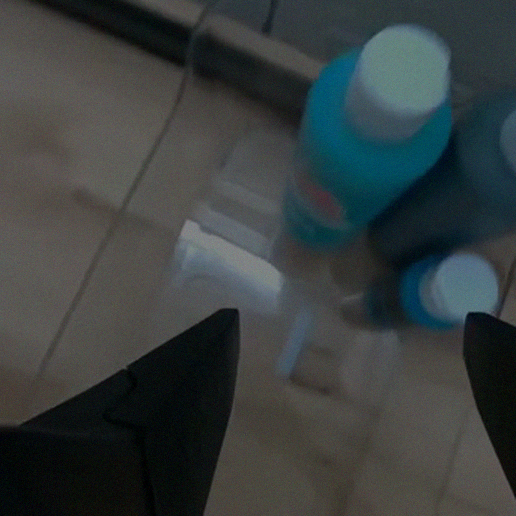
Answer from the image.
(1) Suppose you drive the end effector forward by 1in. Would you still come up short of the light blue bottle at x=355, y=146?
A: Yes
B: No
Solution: A
